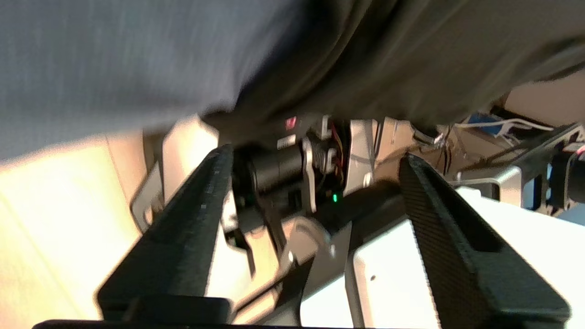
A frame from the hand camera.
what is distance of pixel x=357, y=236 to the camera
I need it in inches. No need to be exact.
13 in
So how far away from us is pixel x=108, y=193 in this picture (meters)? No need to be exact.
0.67 m
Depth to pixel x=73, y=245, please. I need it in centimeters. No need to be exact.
68 cm
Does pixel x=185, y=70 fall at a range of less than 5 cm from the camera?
no
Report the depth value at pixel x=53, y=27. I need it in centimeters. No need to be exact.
8 cm
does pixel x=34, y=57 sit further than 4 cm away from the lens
yes
